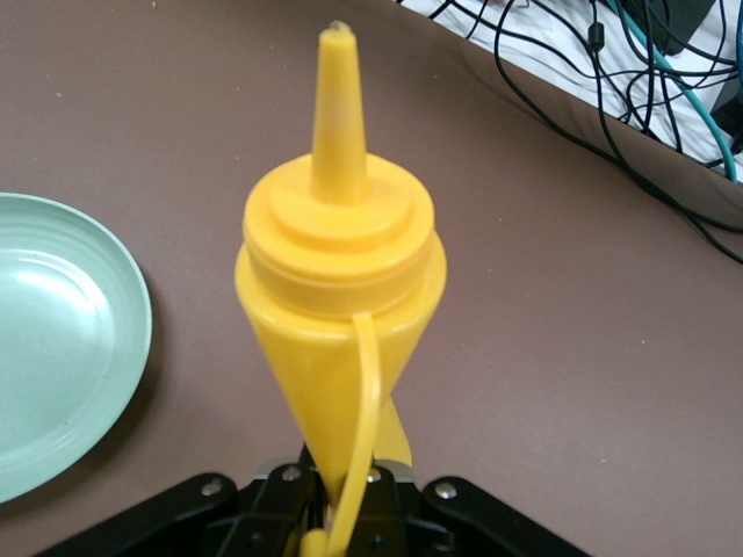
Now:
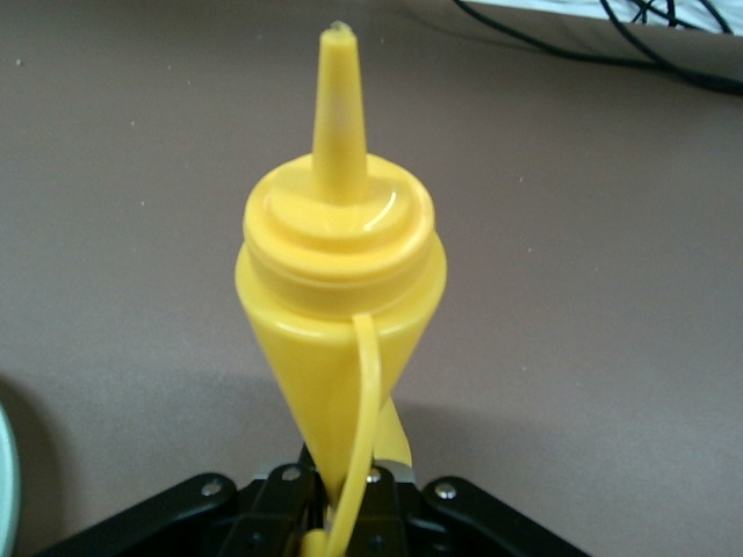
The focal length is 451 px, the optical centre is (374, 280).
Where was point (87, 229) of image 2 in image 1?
[196, 167]
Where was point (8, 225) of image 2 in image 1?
[139, 147]
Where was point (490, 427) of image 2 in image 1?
[432, 372]
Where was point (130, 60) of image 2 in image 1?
[242, 32]
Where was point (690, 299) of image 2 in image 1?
[576, 330]
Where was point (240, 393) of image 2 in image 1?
hidden
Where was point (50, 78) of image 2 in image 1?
[178, 29]
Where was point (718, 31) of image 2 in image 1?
[673, 146]
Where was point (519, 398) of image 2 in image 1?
[454, 360]
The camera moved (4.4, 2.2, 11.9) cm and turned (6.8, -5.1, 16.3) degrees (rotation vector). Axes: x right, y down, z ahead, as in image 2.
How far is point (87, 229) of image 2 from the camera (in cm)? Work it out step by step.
In image 1: (196, 167)
Lens distortion: small
With the camera's turn undone = (196, 167) rotated by (-6.8, 5.1, -16.3) degrees = (227, 270)
Shift in x = 227 - 87 = 140 px
Pixels from centre = 227 - 374 = -147 px
Depth = (focal length * move right - pixels from centre * move ahead) / shift = (451 * 4.4 - (-147) * 11.9) / 140 = (1984.4 - (-1749.3)) / 140 = 3733.7 / 140 = 26.7 cm
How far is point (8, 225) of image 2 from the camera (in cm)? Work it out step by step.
In image 1: (139, 147)
Lens distortion: small
With the camera's turn undone = (139, 147) rotated by (-6.8, 5.1, -16.3) degrees = (173, 268)
Shift in x = 173 - 8 = 165 px
Pixels from centre = 173 - 374 = -201 px
Depth = (focal length * move right - pixels from centre * move ahead) / shift = (451 * 4.4 - (-201) * 11.9) / 165 = (1984.4 - (-2391.9)) / 165 = 4376.3 / 165 = 26.5 cm
